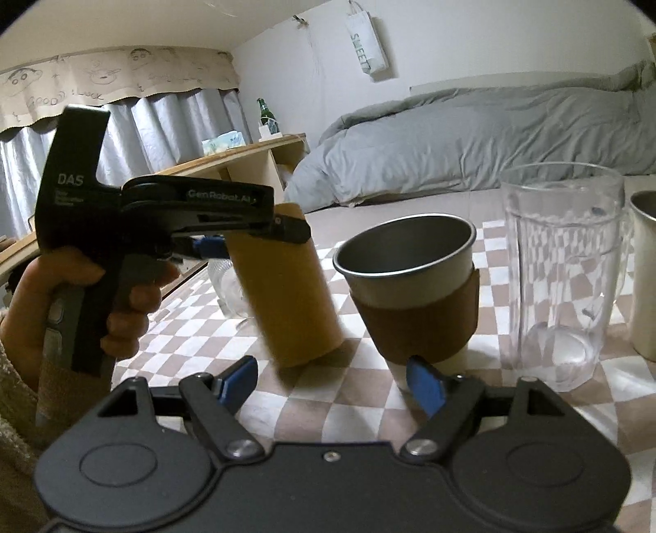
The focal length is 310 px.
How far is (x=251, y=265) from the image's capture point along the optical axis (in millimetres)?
207

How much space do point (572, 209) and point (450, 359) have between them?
0.11 metres

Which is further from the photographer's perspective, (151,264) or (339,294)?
(339,294)

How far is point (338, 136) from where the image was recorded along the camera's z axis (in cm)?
114.1

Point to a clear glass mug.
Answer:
(562,267)

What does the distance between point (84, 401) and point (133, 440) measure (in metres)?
0.13

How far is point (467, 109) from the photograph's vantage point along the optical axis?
3.075 feet

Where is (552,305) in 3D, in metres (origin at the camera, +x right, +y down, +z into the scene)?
(0.126, 0.012, 0.144)

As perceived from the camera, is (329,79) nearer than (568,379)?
No

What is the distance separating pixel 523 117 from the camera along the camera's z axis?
82.9 cm

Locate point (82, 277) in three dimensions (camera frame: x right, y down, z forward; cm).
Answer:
(-13.5, -0.4, 12.2)

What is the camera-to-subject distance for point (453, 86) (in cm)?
106.9

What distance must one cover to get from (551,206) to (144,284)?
0.23 metres

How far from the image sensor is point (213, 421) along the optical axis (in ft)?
0.22

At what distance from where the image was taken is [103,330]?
0.14 metres

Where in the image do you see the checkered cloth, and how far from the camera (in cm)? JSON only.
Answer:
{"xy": [328, 406], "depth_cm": 21.8}

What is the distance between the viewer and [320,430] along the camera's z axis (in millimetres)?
199

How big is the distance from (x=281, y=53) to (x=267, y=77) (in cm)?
15.3

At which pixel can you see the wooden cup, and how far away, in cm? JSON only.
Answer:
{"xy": [283, 295], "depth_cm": 21.2}

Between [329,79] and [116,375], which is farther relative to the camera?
[329,79]
